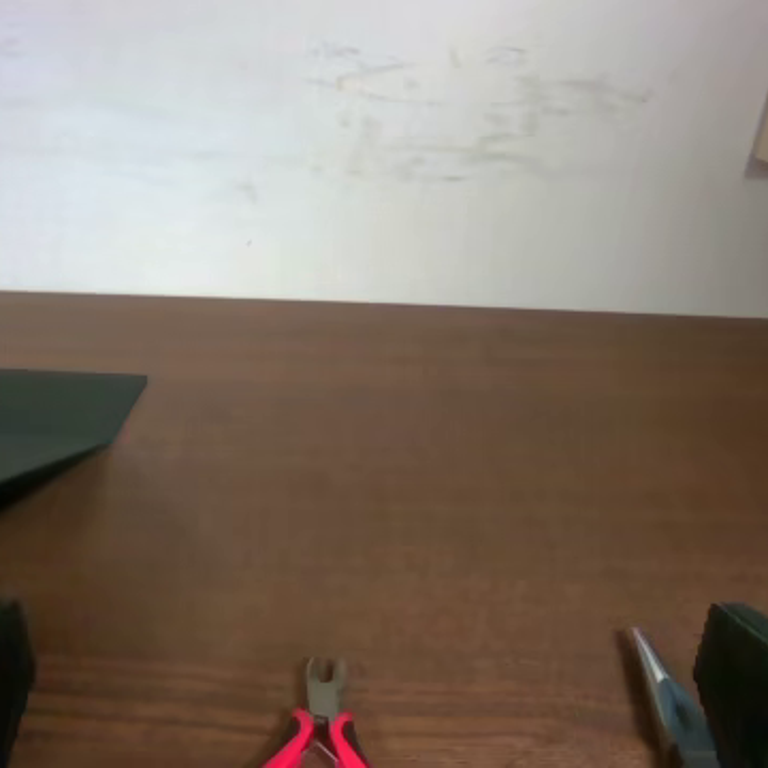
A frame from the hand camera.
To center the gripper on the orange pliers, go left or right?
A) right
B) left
B) left

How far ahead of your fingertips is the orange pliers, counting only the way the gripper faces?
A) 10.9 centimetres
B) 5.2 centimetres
A) 10.9 centimetres

